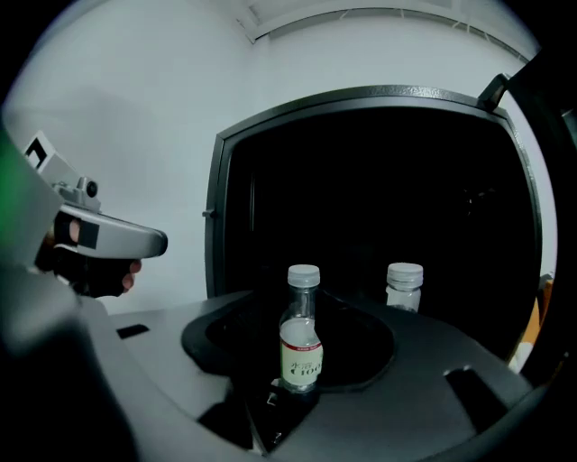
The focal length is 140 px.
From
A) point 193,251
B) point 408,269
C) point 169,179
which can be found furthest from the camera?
point 193,251

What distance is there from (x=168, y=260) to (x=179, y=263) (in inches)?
1.70

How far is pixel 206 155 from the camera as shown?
1.582 feet

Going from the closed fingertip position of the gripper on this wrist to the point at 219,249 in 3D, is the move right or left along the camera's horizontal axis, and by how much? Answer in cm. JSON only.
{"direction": "left", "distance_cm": 6.5}

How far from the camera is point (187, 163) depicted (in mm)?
413

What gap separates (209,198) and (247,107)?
0.730 m

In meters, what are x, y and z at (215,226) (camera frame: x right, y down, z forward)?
(-0.080, -0.001, 0.137)

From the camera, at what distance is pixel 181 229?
40.3cm

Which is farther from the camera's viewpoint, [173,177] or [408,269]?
[173,177]

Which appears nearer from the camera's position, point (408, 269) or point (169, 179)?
point (408, 269)

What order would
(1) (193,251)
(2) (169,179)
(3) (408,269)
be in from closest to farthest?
(3) (408,269) < (2) (169,179) < (1) (193,251)

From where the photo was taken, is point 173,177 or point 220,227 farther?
point 173,177

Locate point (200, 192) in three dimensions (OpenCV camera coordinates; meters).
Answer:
(-0.343, -0.137, 0.471)

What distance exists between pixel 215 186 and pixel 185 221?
0.395 metres

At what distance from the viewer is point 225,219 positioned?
0.437ft

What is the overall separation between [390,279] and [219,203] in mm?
210

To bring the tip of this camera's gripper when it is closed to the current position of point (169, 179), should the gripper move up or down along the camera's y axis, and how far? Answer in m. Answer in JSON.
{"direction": "up", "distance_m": 0.217}

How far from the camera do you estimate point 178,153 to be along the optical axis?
0.376m

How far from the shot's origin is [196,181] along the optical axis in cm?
45.3

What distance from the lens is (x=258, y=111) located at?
537 mm

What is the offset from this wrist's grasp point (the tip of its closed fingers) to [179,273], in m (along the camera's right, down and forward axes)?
(-0.365, 0.106, 0.275)

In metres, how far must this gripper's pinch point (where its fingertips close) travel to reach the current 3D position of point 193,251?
0.475

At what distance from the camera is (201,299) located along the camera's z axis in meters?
0.437

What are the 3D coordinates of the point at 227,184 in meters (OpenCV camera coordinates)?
(-0.065, -0.046, 0.135)

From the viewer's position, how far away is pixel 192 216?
441mm

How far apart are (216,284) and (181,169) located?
0.490m

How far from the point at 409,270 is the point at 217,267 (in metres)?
0.202
